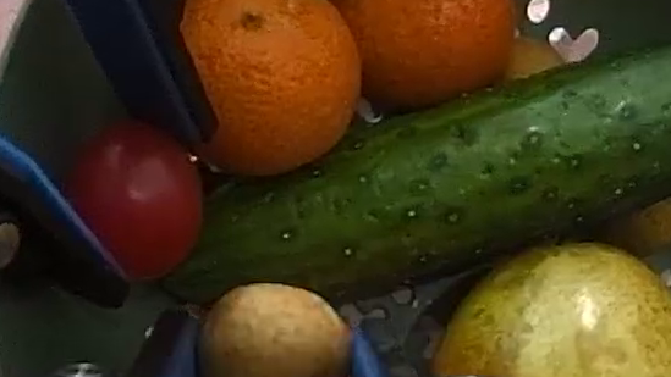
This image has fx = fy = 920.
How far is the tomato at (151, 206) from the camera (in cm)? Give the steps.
Physical size ≈ 2.8 cm
Edges: (96, 135), (188, 254)
Size in the image = √((188 − 96)² + (254 − 135)²) = 150 px
Distance from the camera = focal length × physical size / size in the image = 920 × 2.8 / 150 = 17.2 cm
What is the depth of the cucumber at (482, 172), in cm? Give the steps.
Physical size ≈ 3.6 cm
Edges: (460, 98), (508, 255)
Size in the image = √((508 − 460)² + (255 − 98)²) = 164 px
Distance from the camera = focal length × physical size / size in the image = 920 × 3.6 / 164 = 20.2 cm
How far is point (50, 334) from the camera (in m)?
0.16
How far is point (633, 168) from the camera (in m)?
0.18
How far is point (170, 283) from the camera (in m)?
0.20
